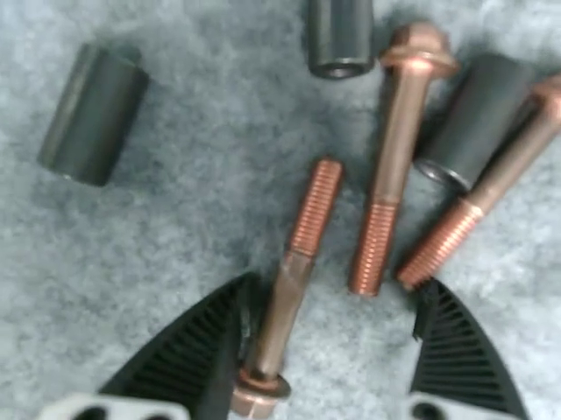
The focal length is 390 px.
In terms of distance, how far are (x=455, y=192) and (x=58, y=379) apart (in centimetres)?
12.8

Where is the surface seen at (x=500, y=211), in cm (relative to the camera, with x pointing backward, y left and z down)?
(-11.5, -6.1, 0.0)

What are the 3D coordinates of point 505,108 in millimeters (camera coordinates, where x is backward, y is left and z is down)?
(-101, -54, -26)

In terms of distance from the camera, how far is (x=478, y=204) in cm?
10.7

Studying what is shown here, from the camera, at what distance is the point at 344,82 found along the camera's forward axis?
0.112 meters

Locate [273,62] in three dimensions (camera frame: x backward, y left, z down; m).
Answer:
(-0.111, 0.005, -0.041)

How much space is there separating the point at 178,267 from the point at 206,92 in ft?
0.166

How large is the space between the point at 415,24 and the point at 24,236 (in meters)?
0.121

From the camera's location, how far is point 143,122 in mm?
111

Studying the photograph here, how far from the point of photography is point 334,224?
0.114m

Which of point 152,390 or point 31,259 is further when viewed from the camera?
point 31,259

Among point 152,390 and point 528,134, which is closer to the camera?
point 152,390

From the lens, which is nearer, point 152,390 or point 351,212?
point 152,390

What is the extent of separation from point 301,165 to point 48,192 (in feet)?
0.235

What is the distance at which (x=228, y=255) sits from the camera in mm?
115

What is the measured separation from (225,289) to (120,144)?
0.048 m

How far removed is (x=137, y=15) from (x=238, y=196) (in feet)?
0.186

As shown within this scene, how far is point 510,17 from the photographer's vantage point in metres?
0.112

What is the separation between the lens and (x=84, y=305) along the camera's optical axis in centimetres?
11.4

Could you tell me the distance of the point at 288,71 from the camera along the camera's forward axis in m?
0.111

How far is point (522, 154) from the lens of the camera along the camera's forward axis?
0.348 feet
